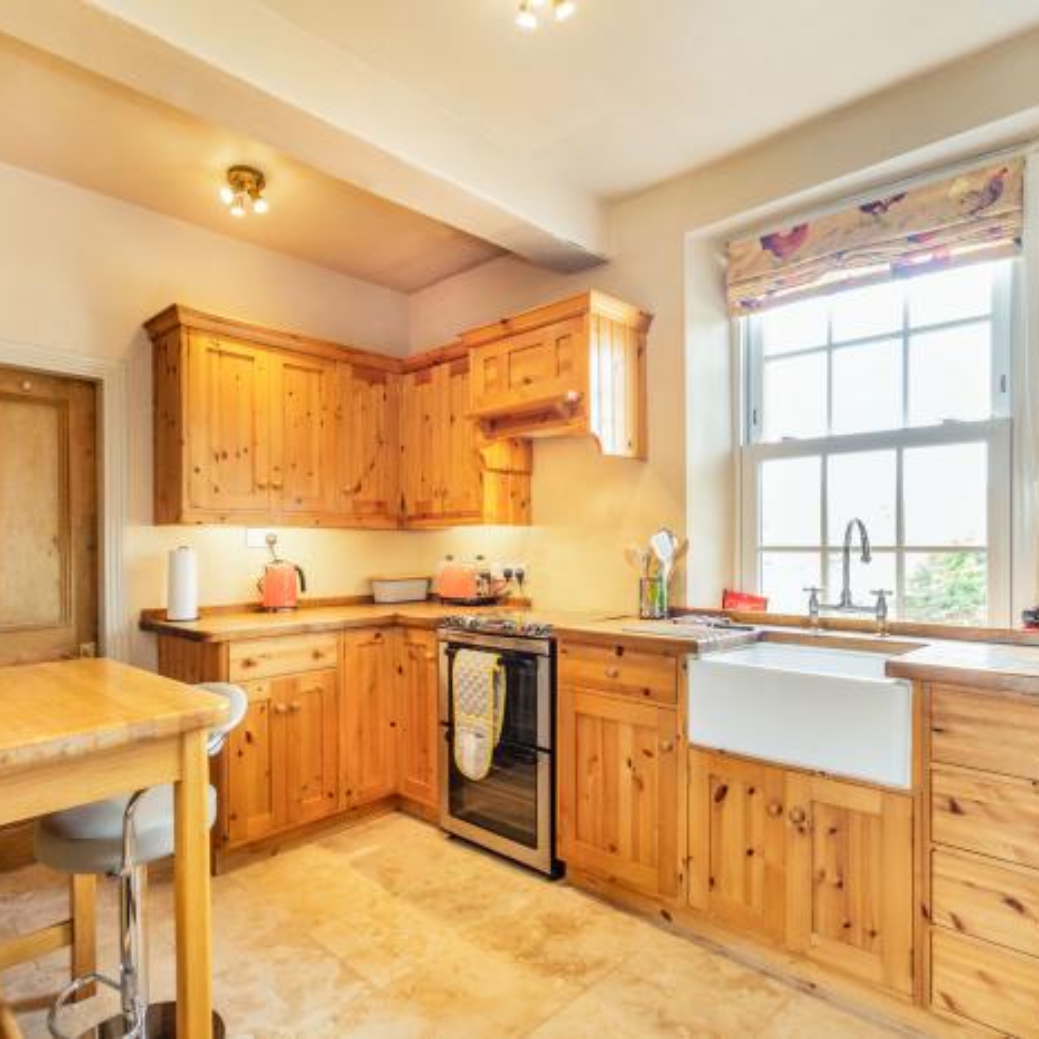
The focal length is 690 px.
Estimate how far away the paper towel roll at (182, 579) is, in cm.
304.1
